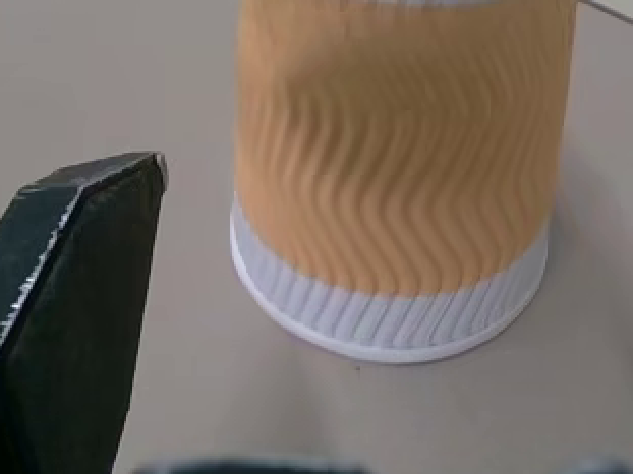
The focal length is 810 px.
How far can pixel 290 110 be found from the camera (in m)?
0.135

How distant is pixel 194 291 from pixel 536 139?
0.078 meters

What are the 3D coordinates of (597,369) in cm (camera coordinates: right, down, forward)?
(5.5, 2.6, 16.1)

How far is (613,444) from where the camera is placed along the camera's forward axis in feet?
0.495

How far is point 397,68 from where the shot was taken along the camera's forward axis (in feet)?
0.397

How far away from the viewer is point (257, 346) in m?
0.165

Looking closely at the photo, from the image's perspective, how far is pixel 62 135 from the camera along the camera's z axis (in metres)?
0.206

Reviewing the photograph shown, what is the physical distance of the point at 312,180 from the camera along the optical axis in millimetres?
141

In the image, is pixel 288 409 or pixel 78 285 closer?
pixel 78 285

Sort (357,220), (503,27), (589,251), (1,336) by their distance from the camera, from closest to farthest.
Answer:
(1,336) → (503,27) → (357,220) → (589,251)

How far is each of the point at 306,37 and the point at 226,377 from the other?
7.1 cm

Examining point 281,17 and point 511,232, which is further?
point 511,232

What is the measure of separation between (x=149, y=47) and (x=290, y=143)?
0.104 m

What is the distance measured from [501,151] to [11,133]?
131 millimetres

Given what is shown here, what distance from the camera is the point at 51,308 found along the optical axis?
0.222 ft

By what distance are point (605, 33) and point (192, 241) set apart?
136 millimetres

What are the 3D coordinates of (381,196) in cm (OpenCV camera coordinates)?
(1.1, -0.7, 13.8)

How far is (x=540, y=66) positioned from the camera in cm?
13.0

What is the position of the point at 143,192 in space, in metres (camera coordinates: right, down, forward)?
(-0.020, -0.005, 0.096)

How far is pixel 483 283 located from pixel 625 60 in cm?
10.4

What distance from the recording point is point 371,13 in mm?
116

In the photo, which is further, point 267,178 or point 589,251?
point 589,251

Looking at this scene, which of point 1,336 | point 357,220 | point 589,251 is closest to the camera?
point 1,336
